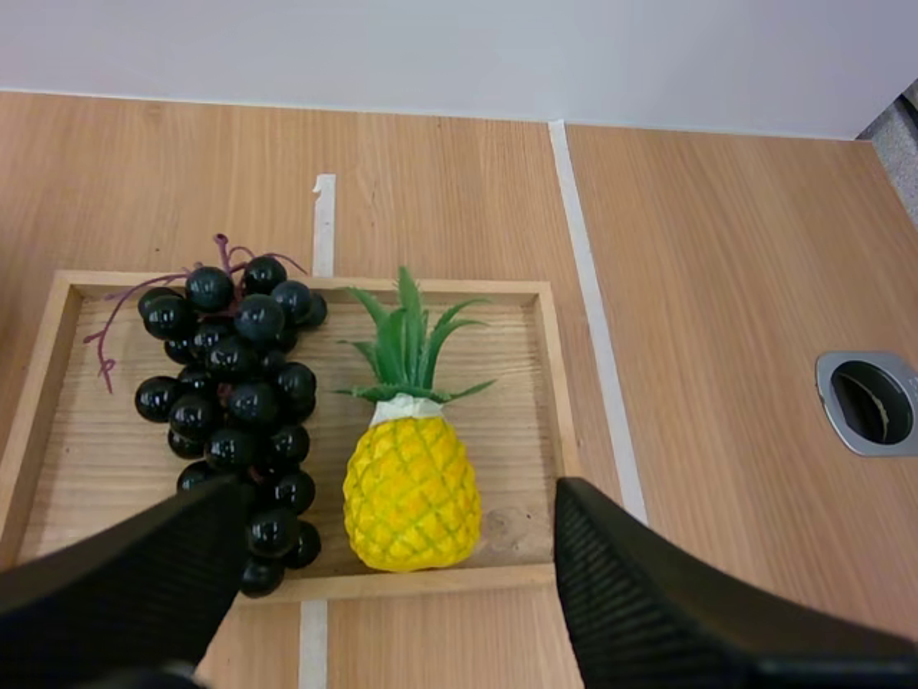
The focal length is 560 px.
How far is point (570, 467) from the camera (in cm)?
27.6
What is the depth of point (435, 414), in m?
0.245
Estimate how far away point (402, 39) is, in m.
0.341
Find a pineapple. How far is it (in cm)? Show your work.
Location: (412, 501)
Edges: (404, 570), (423, 306)
Apparent size = √((423 - 404)² + (570 - 306)²) = 265 px
True size ≈ 11.1 cm
Depth = focal length · true size / apparent size = 560 · 11.1 / 265 = 23.5 cm
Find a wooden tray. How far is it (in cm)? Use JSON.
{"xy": [83, 465], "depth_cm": 26.0}
